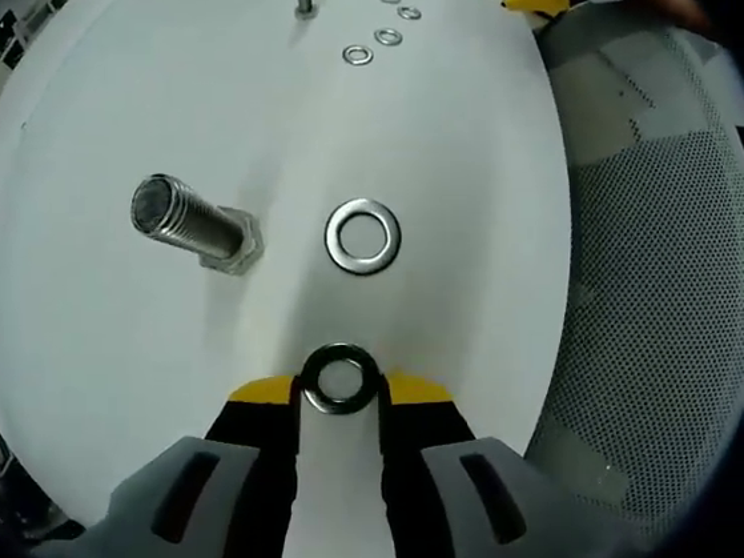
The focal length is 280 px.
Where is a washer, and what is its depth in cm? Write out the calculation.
Position in the image: (364, 267)
Opposite edges: (363, 199), (363, 275)
Size in pixels = 275 - 199 = 76 px
True size: about 3.7 cm
Depth = focal length * true size / size in pixels = 280 * 3.7 / 76 = 13.6 cm
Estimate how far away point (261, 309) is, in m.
0.129
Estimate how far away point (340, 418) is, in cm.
12.1
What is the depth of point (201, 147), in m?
0.142
